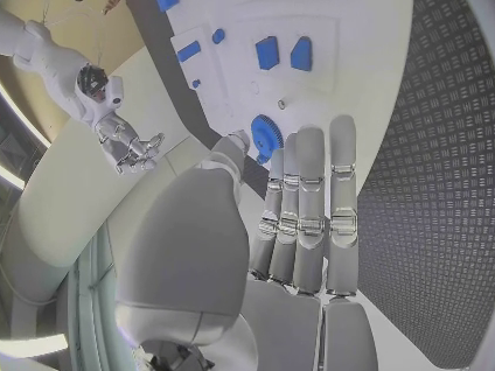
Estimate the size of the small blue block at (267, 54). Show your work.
Physical size: about 2.3 cm
Opposite edges: (266, 39), (269, 69)
Apparent size = sqrt((269 - 266)^2 + (69 - 39)^2) = 30 px
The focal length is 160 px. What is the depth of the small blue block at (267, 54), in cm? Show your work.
Depth = focal length * physical size / apparent size = 160 * 2.3 / 30 = 12.3 cm
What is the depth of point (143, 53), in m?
1.103
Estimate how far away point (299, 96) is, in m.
0.146
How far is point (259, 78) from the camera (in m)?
0.177
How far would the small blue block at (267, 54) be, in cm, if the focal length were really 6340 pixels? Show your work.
Depth = focal length * physical size / apparent size = 6340 * 2.3 / 30 = 486.1 cm
